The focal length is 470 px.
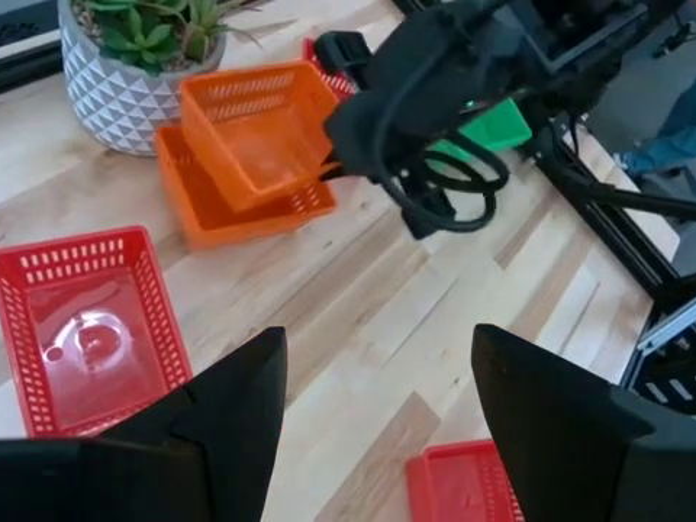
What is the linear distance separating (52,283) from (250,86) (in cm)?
24.8

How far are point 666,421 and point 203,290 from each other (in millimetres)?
433

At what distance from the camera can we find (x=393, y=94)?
1.021 ft

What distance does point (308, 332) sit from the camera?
1.603ft

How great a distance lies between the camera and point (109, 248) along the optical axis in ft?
1.288

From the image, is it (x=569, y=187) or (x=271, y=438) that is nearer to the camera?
(x=271, y=438)

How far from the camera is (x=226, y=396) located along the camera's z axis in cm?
7.0

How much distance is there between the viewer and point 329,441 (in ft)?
1.500

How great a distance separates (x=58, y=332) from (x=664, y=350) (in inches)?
36.53

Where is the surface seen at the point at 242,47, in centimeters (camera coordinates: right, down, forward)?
(-13.3, -26.9, 58.8)

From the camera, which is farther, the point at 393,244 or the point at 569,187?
the point at 569,187

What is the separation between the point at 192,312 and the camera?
0.442 m

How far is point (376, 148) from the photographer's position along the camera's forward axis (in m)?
0.311

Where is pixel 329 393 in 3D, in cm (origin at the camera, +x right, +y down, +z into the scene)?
(-1.9, 13.5, 47.5)

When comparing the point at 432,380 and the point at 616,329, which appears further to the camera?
the point at 616,329

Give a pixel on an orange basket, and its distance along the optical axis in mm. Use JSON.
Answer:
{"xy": [254, 123], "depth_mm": 488}

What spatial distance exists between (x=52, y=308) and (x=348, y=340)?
11.06 inches

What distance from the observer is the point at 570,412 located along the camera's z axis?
6.9 cm
